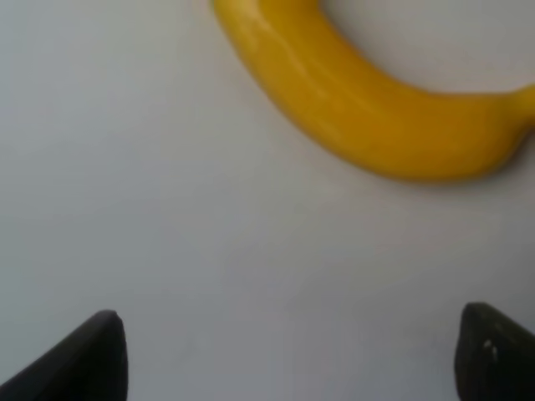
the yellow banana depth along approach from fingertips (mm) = 95
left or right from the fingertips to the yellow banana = right
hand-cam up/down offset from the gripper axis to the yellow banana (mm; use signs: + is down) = -24
